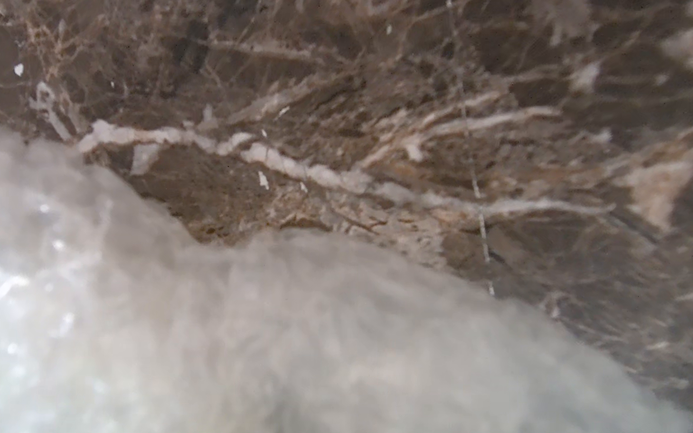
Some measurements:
The camera's distance to the spot at (603, 100) comes out to 10.7 cm.
The distance from the camera to the spot at (677, 369) is 11.8 cm.
Relative to the camera, the spot at (463, 126) sits at a depth of 11.1 cm.
The distance from the spot at (677, 369) to the spot at (591, 333) is 2.0 cm.
In this image, the depth of the spot at (686, 418) is roughly 12.0 cm.
The spot at (83, 122) appears at a camera distance of 11.9 cm.
